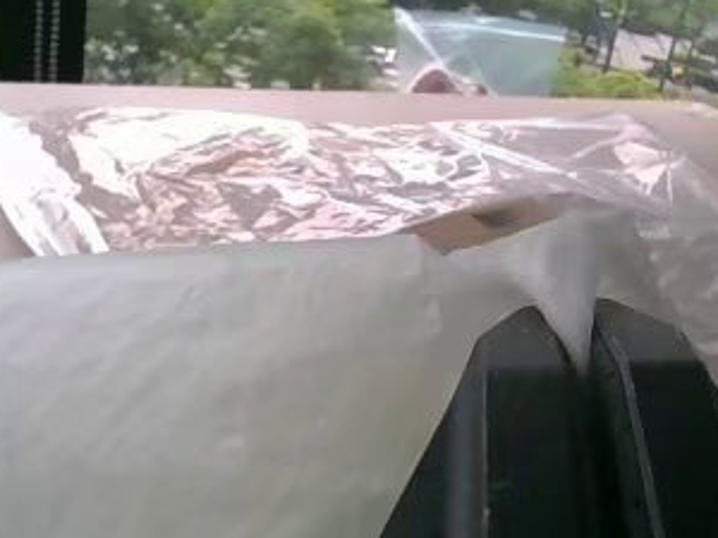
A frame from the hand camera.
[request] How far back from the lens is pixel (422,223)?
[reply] 0.40 m.
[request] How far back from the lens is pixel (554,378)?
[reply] 0.08 m.
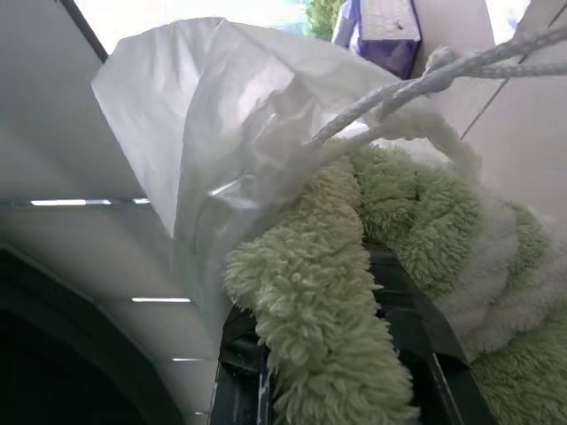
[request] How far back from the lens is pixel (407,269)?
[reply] 0.08 m.
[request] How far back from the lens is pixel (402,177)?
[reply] 0.09 m.
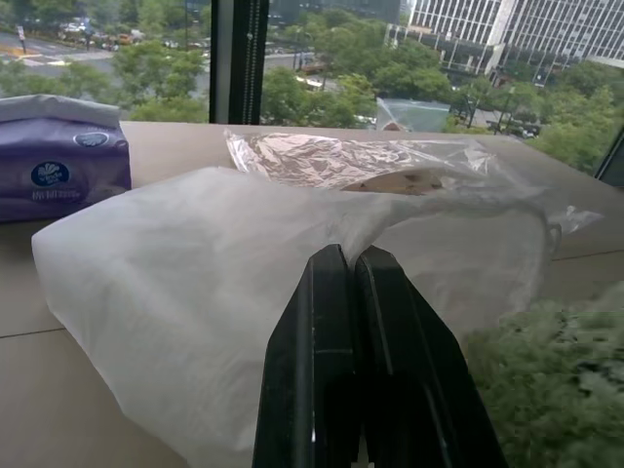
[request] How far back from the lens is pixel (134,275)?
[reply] 0.17 m.
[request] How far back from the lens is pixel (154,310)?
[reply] 0.15 m.
